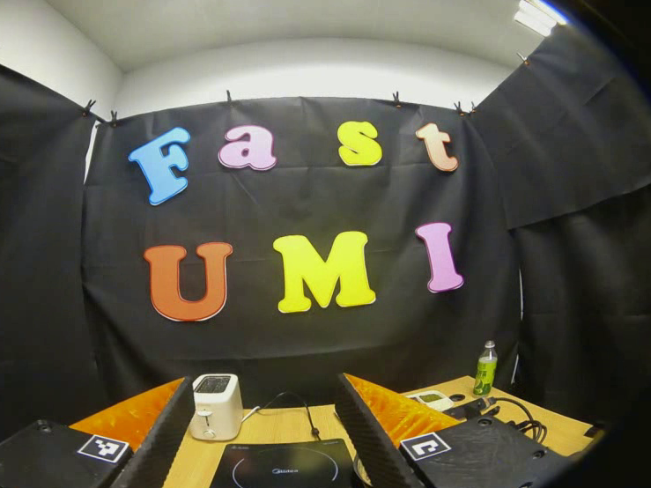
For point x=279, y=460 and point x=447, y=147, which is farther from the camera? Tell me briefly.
Point x=447, y=147.

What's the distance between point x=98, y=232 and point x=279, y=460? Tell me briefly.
Estimated: 101.2cm.

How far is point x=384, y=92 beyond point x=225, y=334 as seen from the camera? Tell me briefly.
50.9cm more distance.

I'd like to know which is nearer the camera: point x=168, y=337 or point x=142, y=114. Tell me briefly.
That would be point x=168, y=337.

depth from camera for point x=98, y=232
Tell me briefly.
It's about 78.5cm away.

